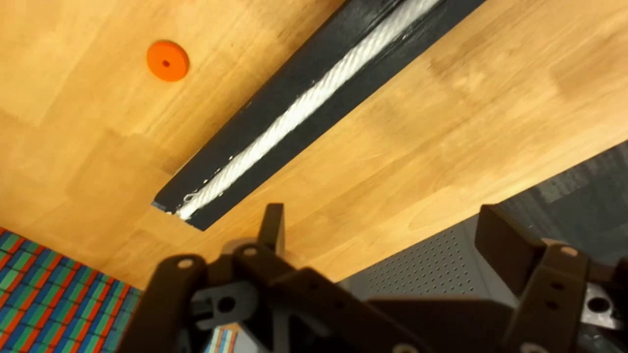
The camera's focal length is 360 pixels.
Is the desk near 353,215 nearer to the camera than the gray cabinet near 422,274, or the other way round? the desk
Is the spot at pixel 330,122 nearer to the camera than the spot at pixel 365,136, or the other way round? the spot at pixel 330,122
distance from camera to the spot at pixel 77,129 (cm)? about 40.5 centimetres
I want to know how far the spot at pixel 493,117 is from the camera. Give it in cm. about 38.6 centimetres
